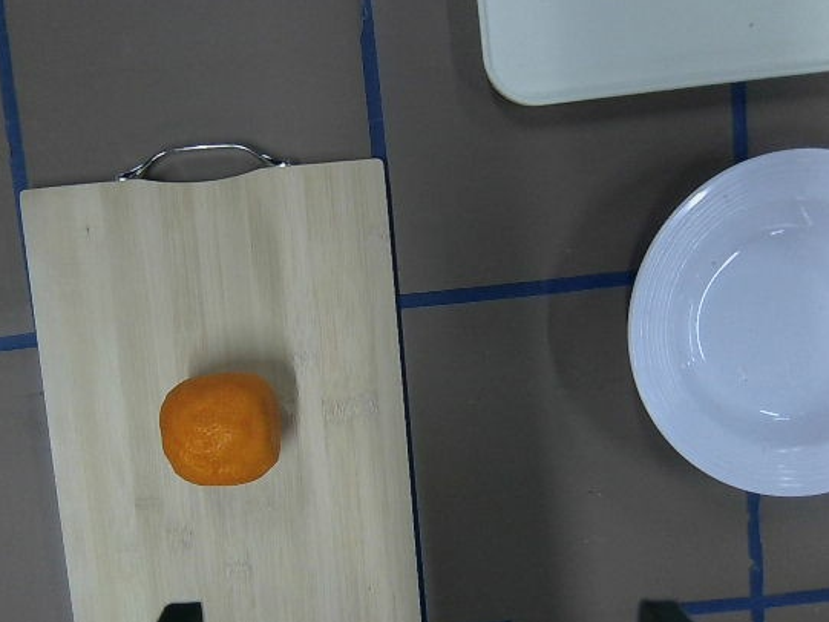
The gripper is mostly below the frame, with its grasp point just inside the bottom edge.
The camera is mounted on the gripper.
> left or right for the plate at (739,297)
From what I can see, right.
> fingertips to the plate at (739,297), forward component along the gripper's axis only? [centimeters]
Something like 32.5 cm.
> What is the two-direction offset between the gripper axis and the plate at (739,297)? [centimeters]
The gripper should go 23.8 cm to the right and 6.7 cm up.
